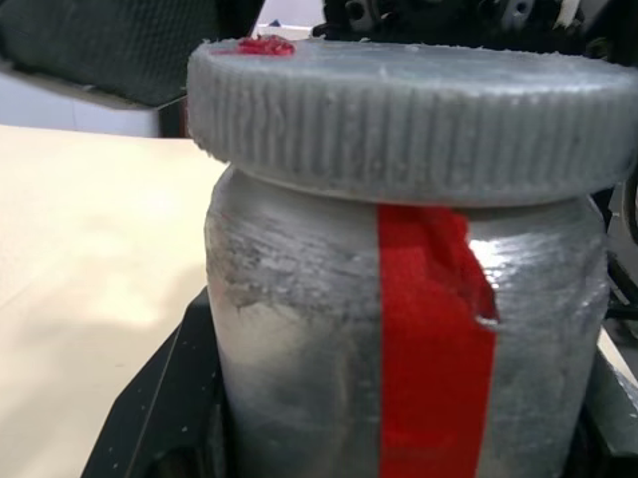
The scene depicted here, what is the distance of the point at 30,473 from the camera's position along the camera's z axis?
0.228 meters

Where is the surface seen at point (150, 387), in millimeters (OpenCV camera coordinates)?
(-21, 18, 64)

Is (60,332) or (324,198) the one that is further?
(60,332)

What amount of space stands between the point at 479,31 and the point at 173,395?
0.095 metres

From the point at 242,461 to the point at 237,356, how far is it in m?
0.015

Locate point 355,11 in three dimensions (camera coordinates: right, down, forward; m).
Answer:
(0.008, -0.050, 0.117)

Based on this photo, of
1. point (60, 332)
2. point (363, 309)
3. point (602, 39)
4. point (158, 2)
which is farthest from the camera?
point (60, 332)

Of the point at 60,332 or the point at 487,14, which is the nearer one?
the point at 487,14

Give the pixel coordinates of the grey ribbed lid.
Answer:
[416, 109]

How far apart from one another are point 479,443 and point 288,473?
0.022 metres

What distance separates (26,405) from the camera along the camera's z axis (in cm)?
26.4

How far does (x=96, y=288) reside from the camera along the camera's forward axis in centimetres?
36.5

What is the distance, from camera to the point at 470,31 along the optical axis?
0.368 ft

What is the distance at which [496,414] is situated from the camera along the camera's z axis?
5.5cm

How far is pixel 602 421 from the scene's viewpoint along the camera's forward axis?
0.060 meters

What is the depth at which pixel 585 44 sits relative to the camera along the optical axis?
105 mm

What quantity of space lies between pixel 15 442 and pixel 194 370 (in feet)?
0.758

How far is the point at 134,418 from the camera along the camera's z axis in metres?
0.060
